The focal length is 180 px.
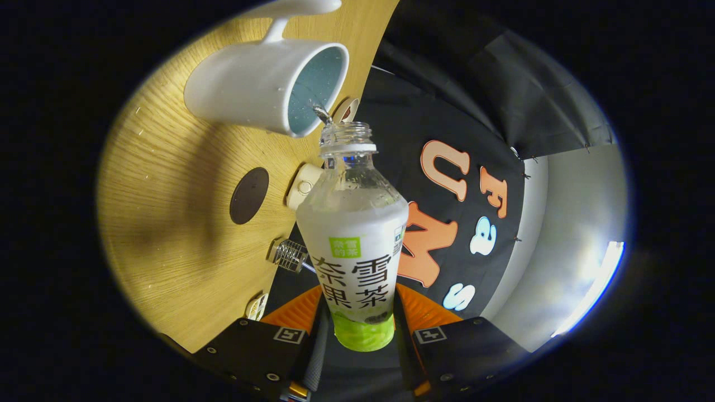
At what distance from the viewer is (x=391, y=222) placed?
0.259 feet

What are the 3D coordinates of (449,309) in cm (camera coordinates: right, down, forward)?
(46.2, 61.8, 74.7)

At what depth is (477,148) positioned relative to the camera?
0.874 meters

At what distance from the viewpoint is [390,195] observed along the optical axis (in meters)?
0.087

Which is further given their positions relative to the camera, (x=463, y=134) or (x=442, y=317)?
(x=463, y=134)

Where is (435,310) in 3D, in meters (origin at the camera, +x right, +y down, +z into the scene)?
(0.046, 0.073, 0.091)

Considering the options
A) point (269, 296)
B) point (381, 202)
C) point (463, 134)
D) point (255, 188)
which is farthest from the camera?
point (463, 134)

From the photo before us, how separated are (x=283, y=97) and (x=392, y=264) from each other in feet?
0.334

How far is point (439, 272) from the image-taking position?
0.731m

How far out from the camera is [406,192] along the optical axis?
726 mm

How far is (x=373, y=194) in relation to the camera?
83 millimetres

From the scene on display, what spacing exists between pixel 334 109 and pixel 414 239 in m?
0.600

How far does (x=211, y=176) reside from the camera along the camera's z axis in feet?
0.376

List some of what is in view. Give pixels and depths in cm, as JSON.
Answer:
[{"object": "bottle", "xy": [354, 240], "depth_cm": 7.7}]

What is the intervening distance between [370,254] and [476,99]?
121.4 cm

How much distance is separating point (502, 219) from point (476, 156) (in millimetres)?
479

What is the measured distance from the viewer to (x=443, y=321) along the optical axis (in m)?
0.078

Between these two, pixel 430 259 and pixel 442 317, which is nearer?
pixel 442 317
